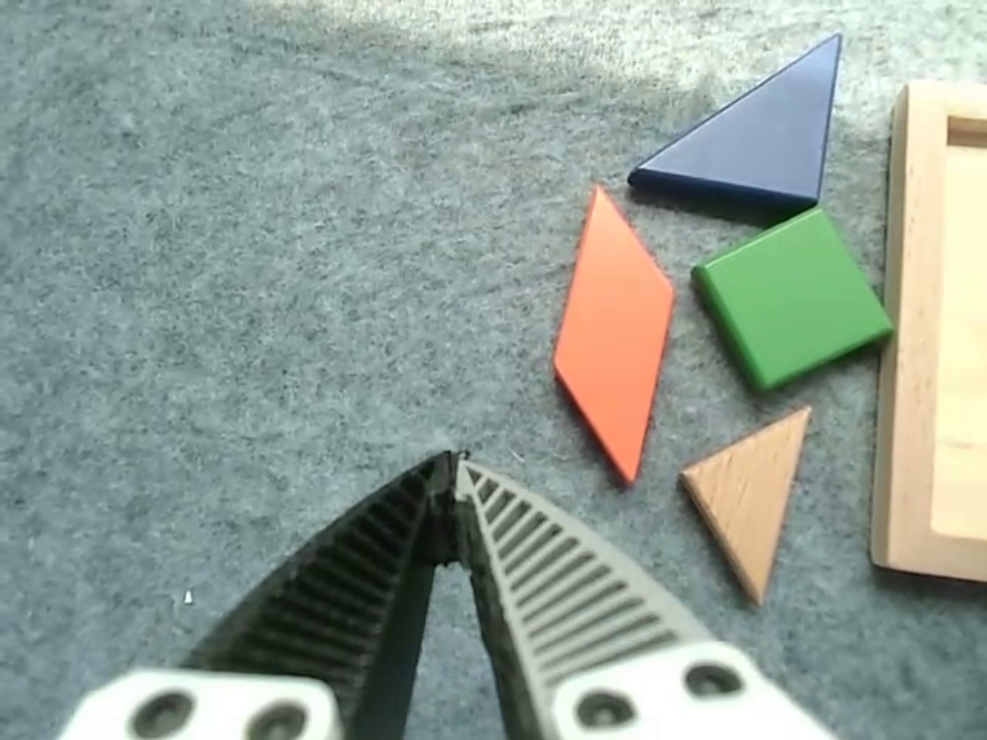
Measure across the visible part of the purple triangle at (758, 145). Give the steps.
True size ≈ 3.3 cm
Edges: (729, 102), (802, 211)
Apparent size = √((802 - 729)² + (211 - 102)²) = 131 px
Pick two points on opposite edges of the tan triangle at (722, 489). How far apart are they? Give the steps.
True size ≈ 2.4 cm
Edges: (681, 479), (785, 505)
Apparent size = √((785 - 681)² + (505 - 479)²) = 107 px
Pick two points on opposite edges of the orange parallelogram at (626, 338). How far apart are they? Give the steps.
True size ≈ 2.6 cm
Edges: (560, 325), (665, 347)
Apparent size = √((665 - 560)² + (347 - 325)²) = 107 px
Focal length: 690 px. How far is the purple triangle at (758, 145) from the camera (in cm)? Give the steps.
Distance from the camera = focal length × true size / apparent size = 690 × 3.3 / 131 = 17.4 cm
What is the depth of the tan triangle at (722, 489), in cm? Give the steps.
Distance from the camera = focal length × true size / apparent size = 690 × 2.4 / 107 = 15.5 cm
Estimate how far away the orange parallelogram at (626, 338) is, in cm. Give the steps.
Distance from the camera = focal length × true size / apparent size = 690 × 2.6 / 107 = 16.8 cm
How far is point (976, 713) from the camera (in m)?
0.161
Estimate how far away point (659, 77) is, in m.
0.191
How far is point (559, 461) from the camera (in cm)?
17.7
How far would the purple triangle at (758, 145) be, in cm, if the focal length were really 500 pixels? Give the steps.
Distance from the camera = focal length × true size / apparent size = 500 × 3.3 / 131 = 12.6 cm
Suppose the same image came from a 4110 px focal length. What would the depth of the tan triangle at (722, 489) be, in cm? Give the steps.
Distance from the camera = focal length × true size / apparent size = 4110 × 2.4 / 107 = 92.2 cm
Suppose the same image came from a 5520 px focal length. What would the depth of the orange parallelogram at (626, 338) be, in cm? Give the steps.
Distance from the camera = focal length × true size / apparent size = 5520 × 2.6 / 107 = 134.1 cm
